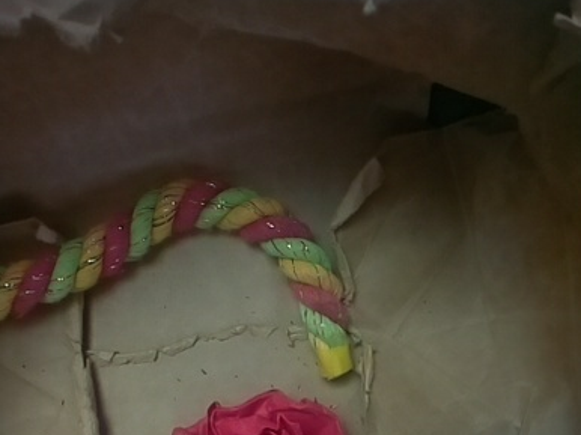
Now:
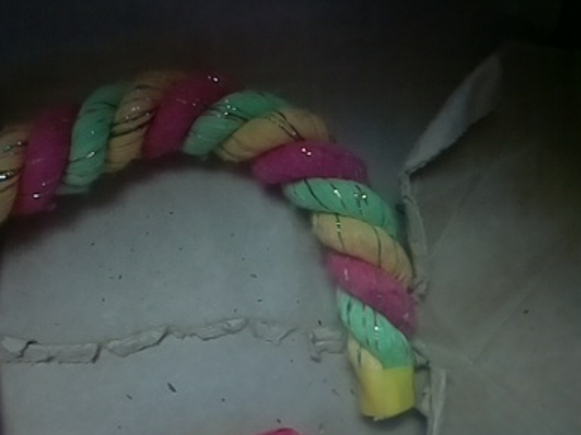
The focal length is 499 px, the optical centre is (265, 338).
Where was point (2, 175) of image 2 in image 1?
[93, 259]
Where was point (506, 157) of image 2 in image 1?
[400, 205]
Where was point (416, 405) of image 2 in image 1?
[353, 368]
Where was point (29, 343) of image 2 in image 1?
[115, 354]
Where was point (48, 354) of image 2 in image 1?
[127, 359]
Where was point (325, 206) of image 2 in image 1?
[285, 255]
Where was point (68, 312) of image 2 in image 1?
[136, 332]
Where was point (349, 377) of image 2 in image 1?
[313, 355]
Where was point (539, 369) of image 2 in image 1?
[435, 338]
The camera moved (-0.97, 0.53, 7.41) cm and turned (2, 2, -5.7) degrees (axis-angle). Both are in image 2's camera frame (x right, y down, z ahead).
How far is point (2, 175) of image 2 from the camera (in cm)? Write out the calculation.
Match in image 1: (93, 259)
Lens distortion: too large to triangulate
Estimated depth ≈ 10.0 cm
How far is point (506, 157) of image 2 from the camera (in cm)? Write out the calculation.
Match in image 1: (400, 205)
Lens distortion: too large to triangulate
Estimated depth ≈ 12.0 cm
